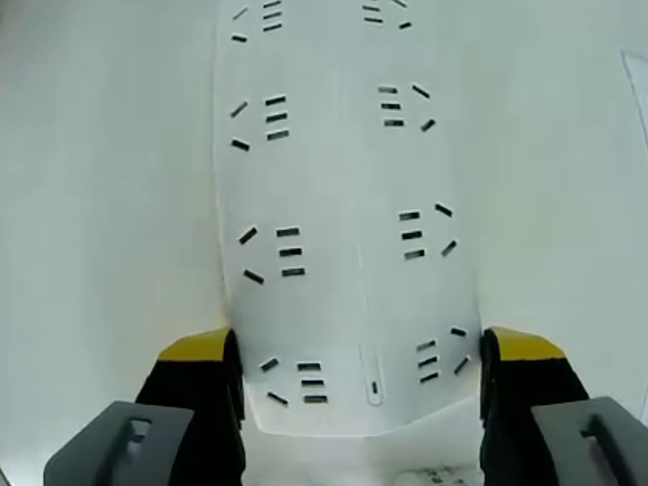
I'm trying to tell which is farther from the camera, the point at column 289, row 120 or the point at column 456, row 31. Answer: point at column 456, row 31
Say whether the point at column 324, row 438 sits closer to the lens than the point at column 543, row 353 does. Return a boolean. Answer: false
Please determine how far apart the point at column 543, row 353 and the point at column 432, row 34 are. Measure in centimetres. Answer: 15.1
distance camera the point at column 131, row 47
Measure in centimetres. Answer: 13.5
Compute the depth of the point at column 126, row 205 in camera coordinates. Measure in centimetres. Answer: 13.5
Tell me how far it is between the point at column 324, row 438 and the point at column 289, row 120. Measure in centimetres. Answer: 13.8
